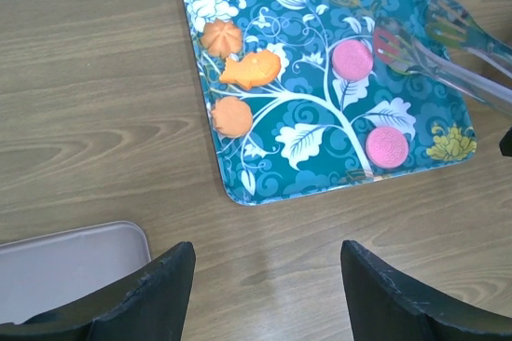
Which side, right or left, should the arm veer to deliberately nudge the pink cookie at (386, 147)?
right
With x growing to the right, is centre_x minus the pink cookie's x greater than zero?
no
